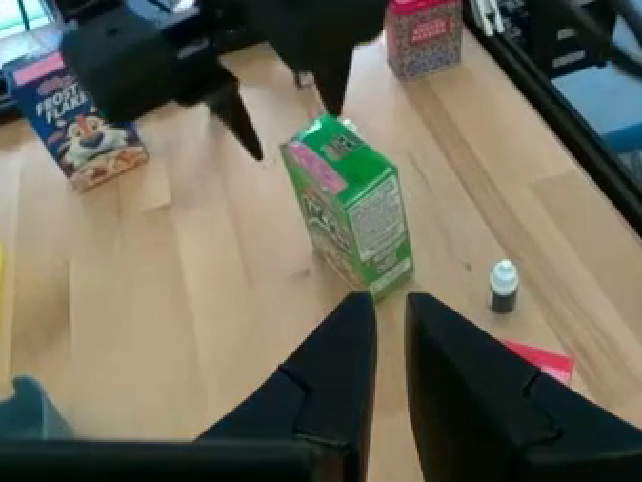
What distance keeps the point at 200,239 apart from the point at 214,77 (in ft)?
0.800

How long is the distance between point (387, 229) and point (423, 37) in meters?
0.251

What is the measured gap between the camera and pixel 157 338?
461mm

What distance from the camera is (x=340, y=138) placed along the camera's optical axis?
38.0 centimetres

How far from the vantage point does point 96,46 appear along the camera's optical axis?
26.4cm

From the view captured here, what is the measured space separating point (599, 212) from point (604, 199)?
15 millimetres

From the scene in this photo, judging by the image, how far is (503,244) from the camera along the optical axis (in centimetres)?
46.2

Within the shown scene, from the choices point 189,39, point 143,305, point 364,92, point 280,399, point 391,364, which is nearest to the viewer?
point 280,399

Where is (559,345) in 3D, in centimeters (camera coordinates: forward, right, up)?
(40.8, 15.7, -6.9)

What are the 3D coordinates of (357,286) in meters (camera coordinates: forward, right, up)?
(0.440, 0.026, -0.032)

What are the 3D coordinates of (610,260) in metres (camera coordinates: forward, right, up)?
(0.440, 0.208, -0.013)

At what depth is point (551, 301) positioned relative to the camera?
42.8 cm

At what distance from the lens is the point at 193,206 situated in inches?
21.06

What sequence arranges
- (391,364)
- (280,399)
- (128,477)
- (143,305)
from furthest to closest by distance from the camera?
(143,305) → (391,364) → (280,399) → (128,477)

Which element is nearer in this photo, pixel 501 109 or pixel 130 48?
pixel 130 48

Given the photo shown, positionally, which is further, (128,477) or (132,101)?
(132,101)

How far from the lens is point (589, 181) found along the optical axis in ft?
1.588

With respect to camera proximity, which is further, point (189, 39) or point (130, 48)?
point (189, 39)

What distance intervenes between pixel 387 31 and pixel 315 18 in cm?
36.5

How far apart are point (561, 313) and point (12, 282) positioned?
17.02 inches

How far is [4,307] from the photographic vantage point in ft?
1.649

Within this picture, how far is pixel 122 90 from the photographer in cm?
25.8

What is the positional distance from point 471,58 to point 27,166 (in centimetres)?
44.8
